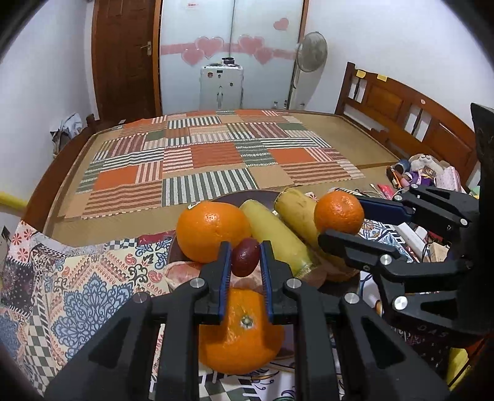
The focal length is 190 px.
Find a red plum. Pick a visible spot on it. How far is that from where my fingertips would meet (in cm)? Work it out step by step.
Where the fingertips would meet: pixel (247, 248), depth ≈ 13.1 cm
Red plum: pixel (245, 257), depth ≈ 11.3 cm
Ahead = object depth − fingertip depth = 11.3 − 13.1 = -1.8 cm
Right of the fingertips ≈ -0.1 cm
Down from the fingertips ≈ 0.1 cm
Straight-line distance = √(ahead² + right² + down²) = √((-1.8)² + (-0.1)² + 0.1²) = 1.8 cm
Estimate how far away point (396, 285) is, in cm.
6.6
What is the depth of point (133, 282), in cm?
16.4
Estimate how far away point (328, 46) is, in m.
1.264
